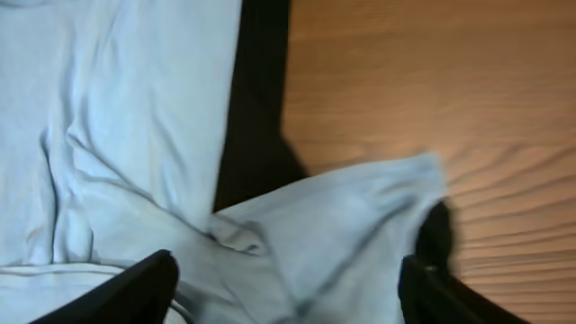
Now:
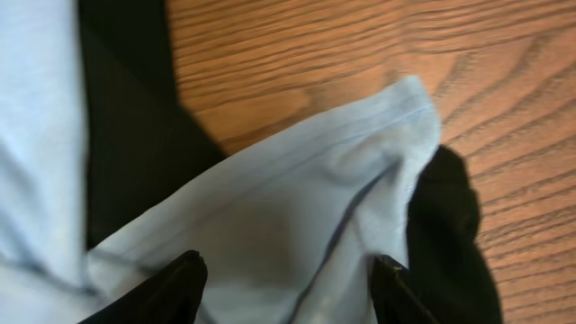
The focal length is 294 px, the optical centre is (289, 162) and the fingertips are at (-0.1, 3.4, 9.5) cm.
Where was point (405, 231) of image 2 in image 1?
[415, 244]
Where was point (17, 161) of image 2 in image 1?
[178, 149]
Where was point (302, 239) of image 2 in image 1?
[348, 234]
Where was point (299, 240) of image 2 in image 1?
[346, 234]
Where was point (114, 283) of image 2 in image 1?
[227, 235]
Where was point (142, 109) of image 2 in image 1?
[264, 135]
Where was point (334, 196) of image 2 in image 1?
[369, 214]
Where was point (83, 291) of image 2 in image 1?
[207, 236]
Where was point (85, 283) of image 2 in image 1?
[208, 232]
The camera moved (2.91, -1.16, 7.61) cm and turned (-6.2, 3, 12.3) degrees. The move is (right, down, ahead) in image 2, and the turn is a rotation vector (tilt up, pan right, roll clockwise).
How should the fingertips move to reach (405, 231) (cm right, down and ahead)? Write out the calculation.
Match in image 1: (415, 244)
Lens distortion: small
With the camera's turn undone = (415, 244) rotated by (6.2, -3, -12.3) degrees = (406, 184)
Parallax in y = 184 - 231 = -47 px
Pixels from centre = 184 - 162 = 22 px
Depth = (focal length × move down - pixels from centre × move ahead) / parallax = (294 × (-1.16) - 22 × 7.61) / (-47) = (-341.04 - 167.42) / (-47) = -508.46 / (-47) = 10.8 cm
Right of the camera = (x - centre x) × depth / focal length = (405 - 289) × 10.8 / 294 = 4.3 cm
Down from the camera = (y - centre y) × depth / focal length = (231 - 162) × 10.8 / 294 = 2.5 cm
Offset = (right, down, depth) - fingertips = (4.3, 2.5, 10.8) - (-0.1, 3.4, 9.5) = (4.4, -0.9, 1.3) cm
Between the fingers? no
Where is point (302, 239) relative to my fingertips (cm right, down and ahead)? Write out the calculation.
Match in image 1: (348, 234)
Lens distortion: small
With the camera's turn undone = (348, 234) rotated by (6.2, -3, -12.3) degrees = (342, 189)
Parallax in y = 189 - 239 = -50 px
Pixels from centre = 189 - 162 = 27 px
Depth = (focal length × move down - pixels from centre × move ahead) / parallax = (294 × (-1.16) - 27 × 7.61) / (-50) = (-341.04 - 205.47) / (-50) = -546.51 / (-50) = 10.9 cm
Right of the camera = (x - centre x) × depth / focal length = (302 - 289) × 10.9 / 294 = 0.5 cm
Down from the camera = (y - centre y) × depth / focal length = (239 - 162) × 10.9 / 294 = 2.9 cm
Offset = (right, down, depth) - fingertips = (0.5, 2.9, 10.9) - (-0.1, 3.4, 9.5) = (0.6, -0.5, 1.4) cm
Between the fingers? maybe
